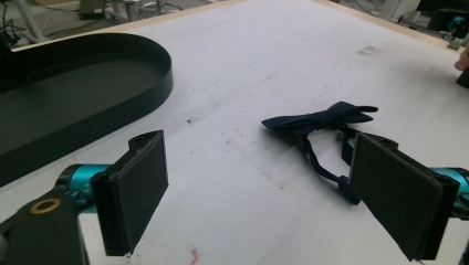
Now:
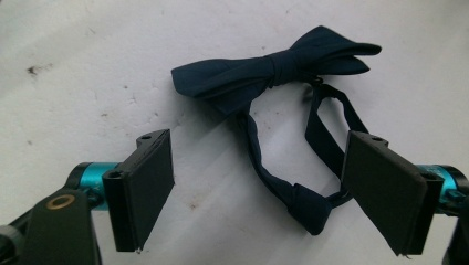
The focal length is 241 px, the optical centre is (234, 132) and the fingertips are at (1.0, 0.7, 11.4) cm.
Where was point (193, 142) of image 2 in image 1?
[277, 157]
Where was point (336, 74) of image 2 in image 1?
[354, 122]
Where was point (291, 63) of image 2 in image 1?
[328, 115]
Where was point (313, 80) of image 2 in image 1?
[342, 125]
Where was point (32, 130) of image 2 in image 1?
[193, 147]
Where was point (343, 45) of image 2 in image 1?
[354, 107]
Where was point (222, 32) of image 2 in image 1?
[284, 105]
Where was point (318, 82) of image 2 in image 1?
[344, 126]
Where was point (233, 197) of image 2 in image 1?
[304, 184]
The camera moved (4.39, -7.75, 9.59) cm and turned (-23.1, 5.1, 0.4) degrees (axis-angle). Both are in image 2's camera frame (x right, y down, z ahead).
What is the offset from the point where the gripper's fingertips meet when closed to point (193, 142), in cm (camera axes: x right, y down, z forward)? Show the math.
In image 1: (277, 157)
Lens distortion: small
Without the rotation = (277, 157) rotated by (23.1, -5.1, -0.4) degrees = (256, 57)
Shift in y = 57 − 142 = -85 px
Pixels from centre = 57 − 132 = -75 px
Depth = (focal length × move down − pixels from centre × move ahead) ÷ shift = (241 × (-7.75) − (-75) × 9.59) ÷ (-85) = (-1867.75 − (-719.25)) ÷ (-85) = -1148.5 ÷ (-85) = 13.5 cm
Right of the camera = (x − centre x) × depth ÷ focal length = (193 − 234) × 13.5 ÷ 241 = -2.3 cm
Down from the camera = (y − centre y) × depth ÷ focal length = (142 − 132) × 13.5 ÷ 241 = 0.6 cm
From the fingertips = (right, down, depth) − fingertips = (-2.3, 0.6, 13.5) − (1.0, 0.7, 11.4) = (-3.3, -0.1, 2.1) cm
Is that point where the fingertips would close? no
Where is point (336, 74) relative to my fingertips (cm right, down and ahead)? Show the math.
In image 1: (354, 122)
Lens distortion: small
Without the rotation = (354, 122) rotated by (23.1, -5.1, -0.4) degrees = (339, 19)
Shift in y = 19 − 74 = -55 px
Pixels from centre = 19 − 132 = -113 px
Depth = (focal length × move down − pixels from centre × move ahead) ÷ shift = (241 × (-7.75) − (-113) × 9.59) ÷ (-55) = (-1867.75 − (-1083.67)) ÷ (-55) = -784.08 ÷ (-55) = 14.3 cm
Right of the camera = (x − centre x) × depth ÷ focal length = (336 − 234) × 14.3 ÷ 241 = 6.1 cm
Down from the camera = (y − centre y) × depth ÷ focal length = (74 − 132) × 14.3 ÷ 241 = -3.4 cm
From the fingertips = (right, down, depth) − fingertips = (6.1, -3.4, 14.3) − (1.0, 0.7, 11.4) = (5.1, -4.1, 2.9) cm
Is that point where the fingertips would close? no
